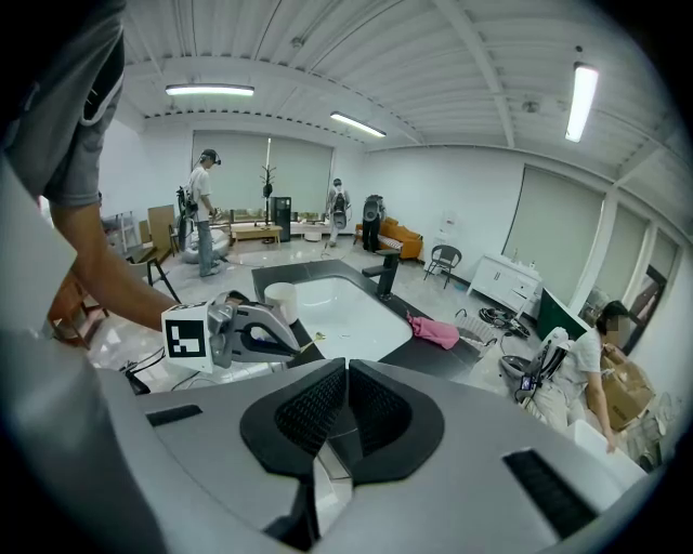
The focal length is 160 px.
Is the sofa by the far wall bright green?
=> No, the sofa by the far wall is orange-brown.
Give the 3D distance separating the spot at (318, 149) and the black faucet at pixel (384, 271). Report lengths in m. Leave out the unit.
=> 4.48
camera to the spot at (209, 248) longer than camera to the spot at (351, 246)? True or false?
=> false
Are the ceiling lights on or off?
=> On
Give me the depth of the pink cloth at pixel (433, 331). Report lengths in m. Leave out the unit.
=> 0.44
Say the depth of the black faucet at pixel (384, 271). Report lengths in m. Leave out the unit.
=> 0.56
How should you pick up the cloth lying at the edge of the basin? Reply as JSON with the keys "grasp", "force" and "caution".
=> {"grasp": "pinch a raised fold of the fabric from above", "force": "light but firm enough that it doesn't slip", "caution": "lift it clear of the basin rim so that it doesn't snag"}
